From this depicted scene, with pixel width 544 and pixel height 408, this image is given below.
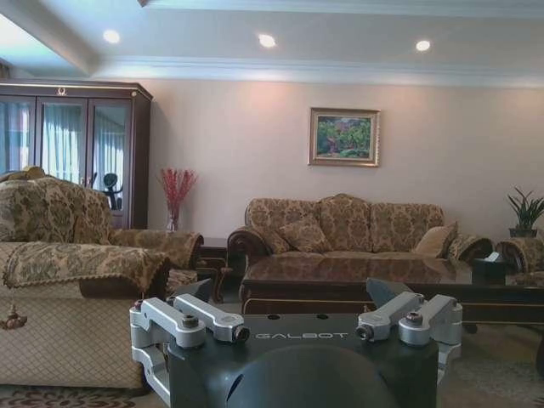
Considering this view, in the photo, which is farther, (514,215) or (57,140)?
(514,215)

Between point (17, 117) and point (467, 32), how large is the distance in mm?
4548

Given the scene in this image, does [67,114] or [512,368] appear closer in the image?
[512,368]

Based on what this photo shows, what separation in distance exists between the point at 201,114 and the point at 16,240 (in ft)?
8.74

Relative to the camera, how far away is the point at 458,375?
179.5cm

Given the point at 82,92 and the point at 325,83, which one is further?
the point at 325,83

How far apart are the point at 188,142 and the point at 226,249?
1.53 meters

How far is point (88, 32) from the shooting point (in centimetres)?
329.5

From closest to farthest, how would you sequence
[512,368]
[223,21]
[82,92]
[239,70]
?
[512,368], [223,21], [82,92], [239,70]

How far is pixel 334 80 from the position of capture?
385.3 cm

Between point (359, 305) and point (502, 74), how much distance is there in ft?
12.13

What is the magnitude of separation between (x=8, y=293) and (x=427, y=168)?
152.87 inches

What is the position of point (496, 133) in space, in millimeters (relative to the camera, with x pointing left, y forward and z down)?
(-2587, 3870, -881)

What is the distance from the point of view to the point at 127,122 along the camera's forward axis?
3414 millimetres

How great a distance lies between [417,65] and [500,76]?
98.4cm

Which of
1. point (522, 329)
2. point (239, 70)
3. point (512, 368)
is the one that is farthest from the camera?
point (239, 70)

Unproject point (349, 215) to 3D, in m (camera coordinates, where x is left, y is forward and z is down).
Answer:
(-0.797, 3.549, 0.064)

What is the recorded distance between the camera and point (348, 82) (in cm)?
385.6

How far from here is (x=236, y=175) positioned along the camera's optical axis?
12.587 feet

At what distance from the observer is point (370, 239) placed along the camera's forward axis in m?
3.52

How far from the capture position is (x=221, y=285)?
2.96 metres

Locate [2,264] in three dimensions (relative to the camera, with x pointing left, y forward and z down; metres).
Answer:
(1.108, 1.351, 0.225)

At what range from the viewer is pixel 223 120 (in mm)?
3837
